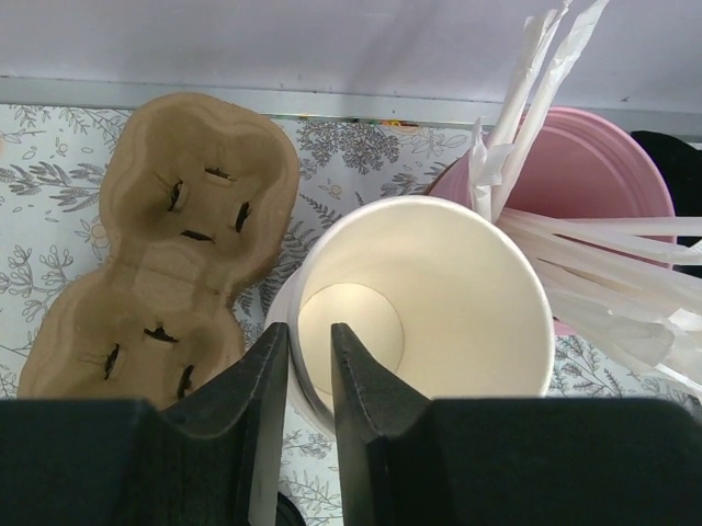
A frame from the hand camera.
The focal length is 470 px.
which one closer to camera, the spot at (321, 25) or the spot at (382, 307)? spot at (382, 307)
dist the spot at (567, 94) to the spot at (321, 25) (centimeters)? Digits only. 23.0
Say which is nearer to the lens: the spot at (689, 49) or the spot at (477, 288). spot at (477, 288)
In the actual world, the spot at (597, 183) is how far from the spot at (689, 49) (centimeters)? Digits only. 18.8
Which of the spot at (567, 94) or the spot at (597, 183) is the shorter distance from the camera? spot at (597, 183)
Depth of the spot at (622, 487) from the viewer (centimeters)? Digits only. 3.1
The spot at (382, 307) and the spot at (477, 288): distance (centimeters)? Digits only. 5.0
